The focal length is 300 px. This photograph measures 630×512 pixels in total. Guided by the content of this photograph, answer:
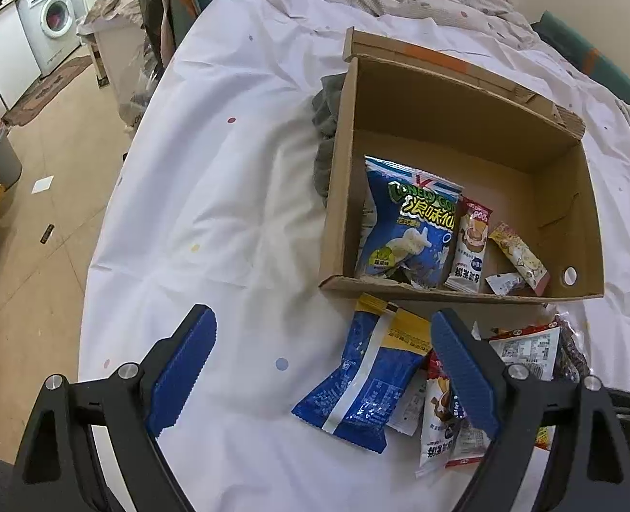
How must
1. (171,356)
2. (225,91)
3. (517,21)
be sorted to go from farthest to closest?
(517,21) → (225,91) → (171,356)

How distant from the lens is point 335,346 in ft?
0.775

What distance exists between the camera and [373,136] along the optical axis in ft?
0.985

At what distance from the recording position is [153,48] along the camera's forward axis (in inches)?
17.49

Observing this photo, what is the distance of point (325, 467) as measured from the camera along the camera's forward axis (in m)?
0.189

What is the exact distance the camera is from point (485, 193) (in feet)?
0.988

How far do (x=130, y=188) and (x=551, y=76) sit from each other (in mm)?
963

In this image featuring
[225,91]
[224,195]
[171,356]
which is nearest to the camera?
[171,356]

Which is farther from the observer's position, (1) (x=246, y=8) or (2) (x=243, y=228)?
(1) (x=246, y=8)

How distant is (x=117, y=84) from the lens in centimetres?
56.5

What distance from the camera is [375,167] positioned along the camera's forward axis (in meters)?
0.230

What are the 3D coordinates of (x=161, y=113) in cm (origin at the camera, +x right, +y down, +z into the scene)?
(-18.7, -16.6, 29.3)

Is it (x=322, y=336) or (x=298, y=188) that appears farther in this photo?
(x=298, y=188)

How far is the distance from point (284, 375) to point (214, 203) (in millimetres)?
179

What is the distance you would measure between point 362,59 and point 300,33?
0.341m

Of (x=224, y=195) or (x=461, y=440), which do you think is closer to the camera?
(x=461, y=440)

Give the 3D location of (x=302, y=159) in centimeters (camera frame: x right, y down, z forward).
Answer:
(-1.4, -10.8, 32.1)

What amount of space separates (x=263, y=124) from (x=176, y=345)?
0.312m

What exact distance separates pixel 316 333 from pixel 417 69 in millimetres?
238

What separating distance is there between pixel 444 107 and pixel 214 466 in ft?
1.221

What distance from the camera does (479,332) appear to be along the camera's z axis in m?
0.249

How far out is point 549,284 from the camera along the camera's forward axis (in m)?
0.271

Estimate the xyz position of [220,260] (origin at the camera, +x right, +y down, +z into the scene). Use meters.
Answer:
(-0.086, 0.005, 0.260)
